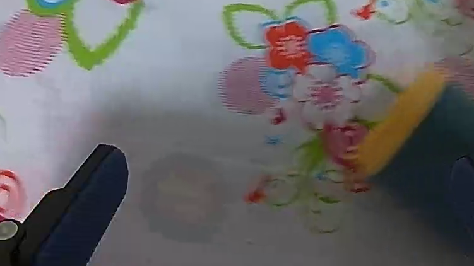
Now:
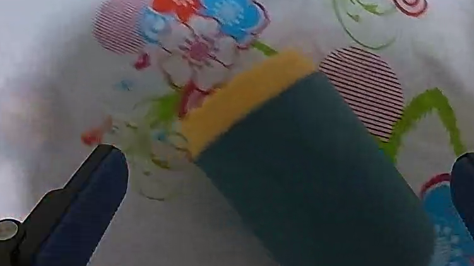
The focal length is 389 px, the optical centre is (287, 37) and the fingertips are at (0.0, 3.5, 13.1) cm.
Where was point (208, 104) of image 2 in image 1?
[376, 133]
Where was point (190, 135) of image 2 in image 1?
[362, 166]
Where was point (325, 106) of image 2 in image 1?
[466, 107]
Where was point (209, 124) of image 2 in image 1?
[381, 151]
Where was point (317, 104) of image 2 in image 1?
[461, 107]
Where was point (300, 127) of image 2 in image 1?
[454, 129]
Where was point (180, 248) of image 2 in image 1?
out of view
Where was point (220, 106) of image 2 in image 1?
[389, 132]
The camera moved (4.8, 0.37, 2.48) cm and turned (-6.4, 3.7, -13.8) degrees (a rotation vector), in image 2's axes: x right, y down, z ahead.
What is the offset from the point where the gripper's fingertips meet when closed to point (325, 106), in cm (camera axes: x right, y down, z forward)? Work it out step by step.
Match in image 1: (466, 107)
Lens distortion: too large to triangulate
Estimated depth: about 13.6 cm
Right of the camera = (x - centre x) * depth / focal length = (325 - 287) * 13.6 / 389 = 1.3 cm
Down from the camera = (y - centre y) * depth / focal length = (106 - 37) * 13.6 / 389 = 2.4 cm
From the fingertips = (right, down, depth) - fingertips = (1.3, 2.4, 13.6) - (0.0, 3.5, 13.1) = (1.3, -1.1, 0.5) cm
Between the fingers? maybe
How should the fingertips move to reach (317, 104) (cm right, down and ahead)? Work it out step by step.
Match in image 1: (461, 107)
Lens distortion: too large to triangulate
Estimated depth: about 13.4 cm
Right of the camera = (x - centre x) * depth / focal length = (317 - 287) * 13.4 / 389 = 1.0 cm
Down from the camera = (y - centre y) * depth / focal length = (104 - 37) * 13.4 / 389 = 2.3 cm
From the fingertips = (right, down, depth) - fingertips = (1.0, 2.3, 13.4) - (0.0, 3.5, 13.1) = (1.0, -1.2, 0.3) cm
Between the fingers? maybe
